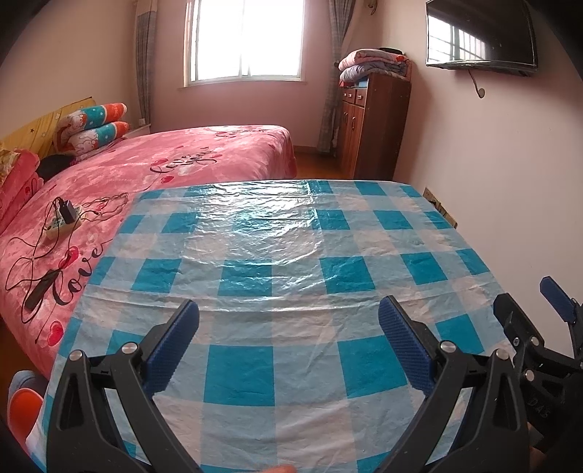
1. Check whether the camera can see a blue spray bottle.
no
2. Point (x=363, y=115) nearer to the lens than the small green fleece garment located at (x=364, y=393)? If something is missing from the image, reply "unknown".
unknown
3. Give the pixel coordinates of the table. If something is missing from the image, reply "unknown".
(x=291, y=232)
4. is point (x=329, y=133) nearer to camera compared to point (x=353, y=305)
no
